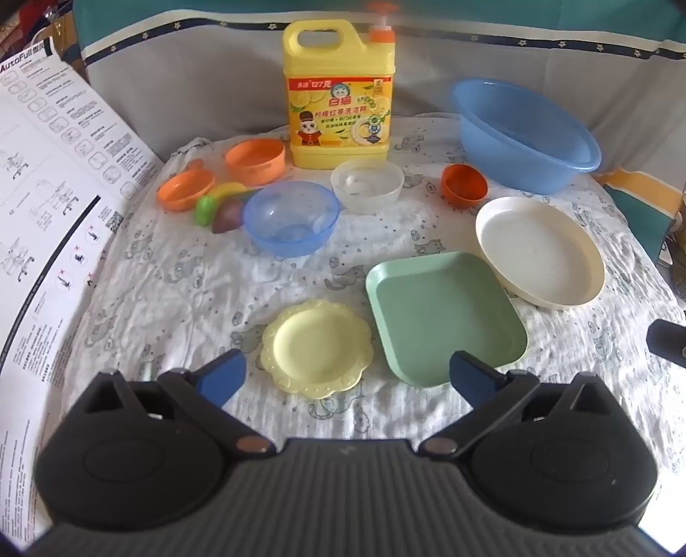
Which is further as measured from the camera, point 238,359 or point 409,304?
point 409,304

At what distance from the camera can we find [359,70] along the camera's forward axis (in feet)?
1.148

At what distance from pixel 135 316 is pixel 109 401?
28.3 centimetres

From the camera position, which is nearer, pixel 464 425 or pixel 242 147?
pixel 464 425

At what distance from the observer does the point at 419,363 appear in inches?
10.56

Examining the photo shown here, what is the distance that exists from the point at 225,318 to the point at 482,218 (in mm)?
328

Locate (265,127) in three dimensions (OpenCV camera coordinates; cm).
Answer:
(-15.6, -28.6, 55.9)

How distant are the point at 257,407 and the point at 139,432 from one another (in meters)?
0.205

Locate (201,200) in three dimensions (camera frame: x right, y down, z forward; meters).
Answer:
(-0.186, -0.097, 0.374)

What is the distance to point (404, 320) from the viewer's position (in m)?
0.298

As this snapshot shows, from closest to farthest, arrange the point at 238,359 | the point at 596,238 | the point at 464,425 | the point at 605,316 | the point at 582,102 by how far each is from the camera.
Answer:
the point at 464,425, the point at 238,359, the point at 605,316, the point at 596,238, the point at 582,102

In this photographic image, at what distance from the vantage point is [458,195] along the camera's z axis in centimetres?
41.7

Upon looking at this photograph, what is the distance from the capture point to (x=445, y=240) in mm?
371

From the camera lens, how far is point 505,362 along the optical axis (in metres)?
0.260

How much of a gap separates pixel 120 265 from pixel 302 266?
26.0 cm

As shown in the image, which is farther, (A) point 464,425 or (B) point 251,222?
(B) point 251,222

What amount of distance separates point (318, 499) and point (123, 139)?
28.51 inches

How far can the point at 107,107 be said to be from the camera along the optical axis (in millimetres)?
472

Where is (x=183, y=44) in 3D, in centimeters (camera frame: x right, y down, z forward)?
(-30.2, -42.9, 41.9)

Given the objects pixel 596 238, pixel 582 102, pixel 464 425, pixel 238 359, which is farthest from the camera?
pixel 582 102

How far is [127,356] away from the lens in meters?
0.270

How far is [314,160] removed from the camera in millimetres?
454

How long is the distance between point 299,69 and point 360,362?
35.9cm
